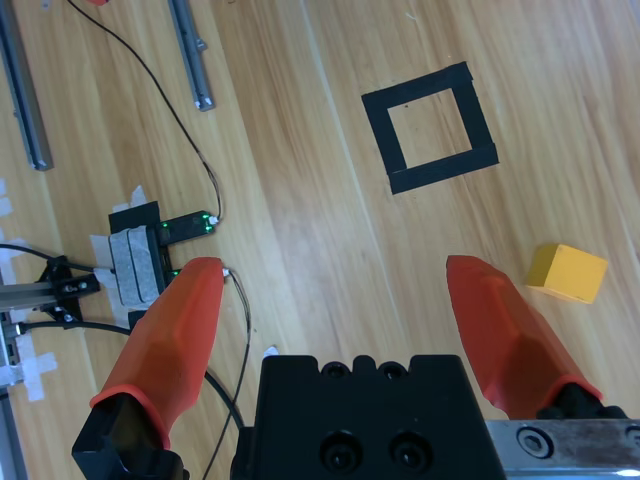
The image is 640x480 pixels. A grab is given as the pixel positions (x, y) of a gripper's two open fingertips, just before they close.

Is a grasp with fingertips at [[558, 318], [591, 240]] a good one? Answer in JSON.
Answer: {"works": true}

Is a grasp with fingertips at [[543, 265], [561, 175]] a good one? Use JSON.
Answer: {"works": false, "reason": "finger_hits_object"}

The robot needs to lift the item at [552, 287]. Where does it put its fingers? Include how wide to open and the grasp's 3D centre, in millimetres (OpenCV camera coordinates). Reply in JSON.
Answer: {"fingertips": [[524, 310], [590, 235]], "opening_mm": 87, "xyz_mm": [210, 22, 344]}

